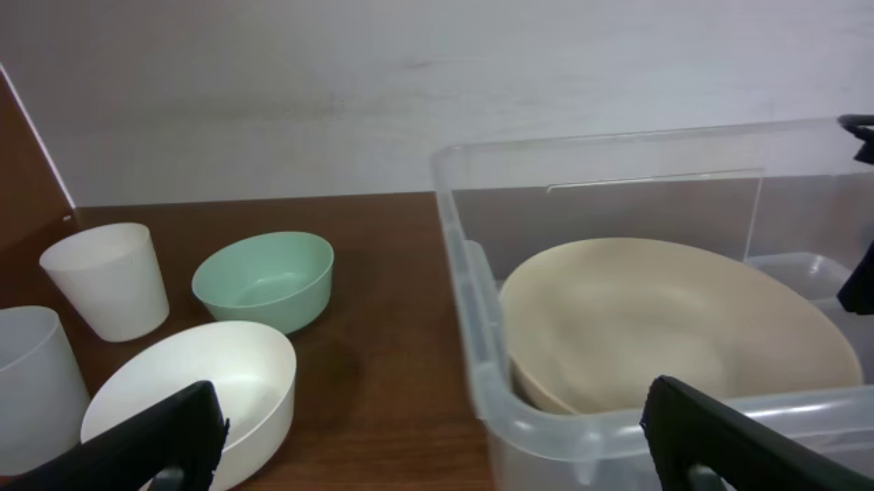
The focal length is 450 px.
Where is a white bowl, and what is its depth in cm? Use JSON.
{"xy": [235, 353], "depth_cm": 31.5}
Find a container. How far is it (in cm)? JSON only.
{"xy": [751, 191], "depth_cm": 38.8}
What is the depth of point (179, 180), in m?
0.630
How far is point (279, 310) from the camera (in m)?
0.347
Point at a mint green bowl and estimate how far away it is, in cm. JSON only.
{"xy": [262, 281], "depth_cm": 43.1}
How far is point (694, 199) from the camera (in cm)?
39.0
